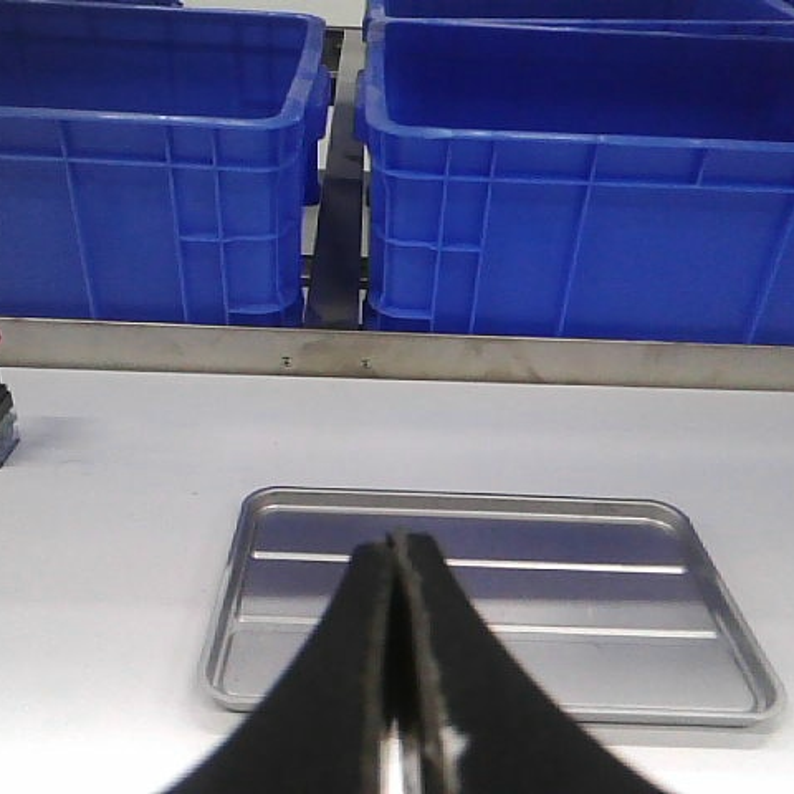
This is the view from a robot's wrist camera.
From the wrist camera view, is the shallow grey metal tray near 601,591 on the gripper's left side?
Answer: no
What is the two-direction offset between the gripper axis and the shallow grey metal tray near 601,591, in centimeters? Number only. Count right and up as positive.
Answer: (10.1, -16.2)
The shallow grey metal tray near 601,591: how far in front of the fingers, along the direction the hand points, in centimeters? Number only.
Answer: 23.3
